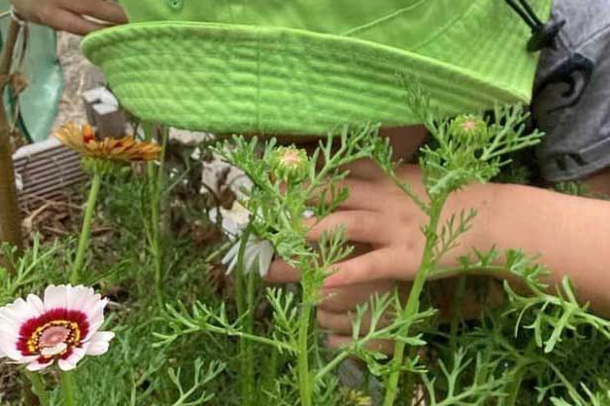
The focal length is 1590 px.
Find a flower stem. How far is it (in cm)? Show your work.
Location: (156, 220)
Opposite edges: (156, 303), (162, 127)
Apparent span = sqrt((162 - 156)^2 + (303 - 127)^2) = 176 px
Physical span: about 10.6 cm
Depth = focal length * physical span / apparent span = 1590 * 10.6 / 176 = 95.8 cm
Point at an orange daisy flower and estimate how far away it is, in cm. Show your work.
Location: (106, 145)
Opposite edges: (54, 134), (158, 155)
Apparent span = sqrt((158 - 54)^2 + (155 - 134)^2) = 106 px
Physical span: about 5.8 cm
Depth = focal length * physical span / apparent span = 1590 * 5.8 / 106 = 87.0 cm
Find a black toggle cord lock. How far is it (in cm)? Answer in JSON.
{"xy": [523, 10], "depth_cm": 89.1}
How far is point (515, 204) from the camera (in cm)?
84.2
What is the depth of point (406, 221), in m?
0.817
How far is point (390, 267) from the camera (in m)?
0.809
